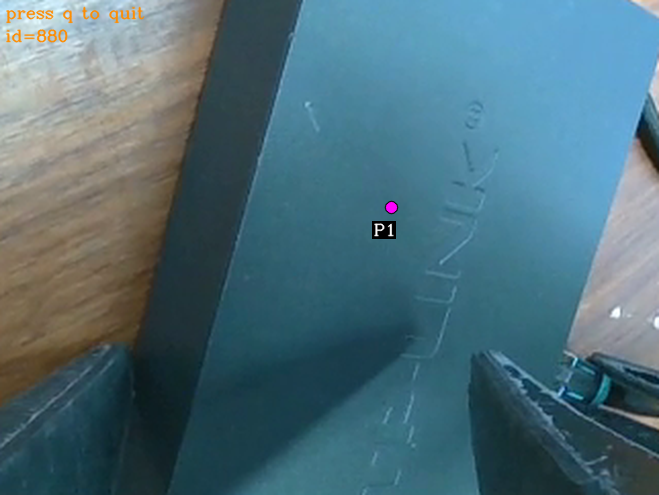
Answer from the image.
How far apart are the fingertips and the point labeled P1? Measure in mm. 34
